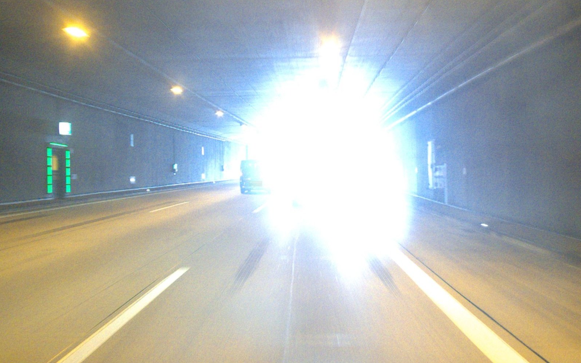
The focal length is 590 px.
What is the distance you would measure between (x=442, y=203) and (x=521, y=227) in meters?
9.64

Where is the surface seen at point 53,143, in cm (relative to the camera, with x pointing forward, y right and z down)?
(2504, -986, -153)

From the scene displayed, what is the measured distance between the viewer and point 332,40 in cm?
1729

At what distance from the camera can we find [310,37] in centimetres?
1693

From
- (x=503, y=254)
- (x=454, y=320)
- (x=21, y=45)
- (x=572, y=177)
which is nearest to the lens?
(x=454, y=320)

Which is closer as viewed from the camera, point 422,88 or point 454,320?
point 454,320

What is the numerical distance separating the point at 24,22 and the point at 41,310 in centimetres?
1008

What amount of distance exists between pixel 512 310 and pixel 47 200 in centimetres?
2154

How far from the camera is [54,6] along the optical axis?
12.8 m

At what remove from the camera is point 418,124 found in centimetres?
2950

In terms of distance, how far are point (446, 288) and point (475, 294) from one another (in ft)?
1.44

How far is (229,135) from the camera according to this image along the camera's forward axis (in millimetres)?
62641

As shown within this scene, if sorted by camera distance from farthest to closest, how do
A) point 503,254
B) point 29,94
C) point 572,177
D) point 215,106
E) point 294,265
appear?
point 215,106
point 29,94
point 572,177
point 503,254
point 294,265

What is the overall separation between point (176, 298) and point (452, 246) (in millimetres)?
6755

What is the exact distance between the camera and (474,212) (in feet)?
62.9

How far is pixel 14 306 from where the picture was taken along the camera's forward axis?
6.69m

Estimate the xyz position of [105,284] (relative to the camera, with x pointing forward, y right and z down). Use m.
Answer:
(7.93, -2.43, 1.30)

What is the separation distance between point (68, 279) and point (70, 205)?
660 inches

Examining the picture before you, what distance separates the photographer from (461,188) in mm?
20831

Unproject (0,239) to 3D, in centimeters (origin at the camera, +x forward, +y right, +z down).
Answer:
(1288, -618, 117)

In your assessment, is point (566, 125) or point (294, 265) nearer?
point (294, 265)

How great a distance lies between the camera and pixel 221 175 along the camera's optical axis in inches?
2506

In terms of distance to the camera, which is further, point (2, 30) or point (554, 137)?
point (2, 30)
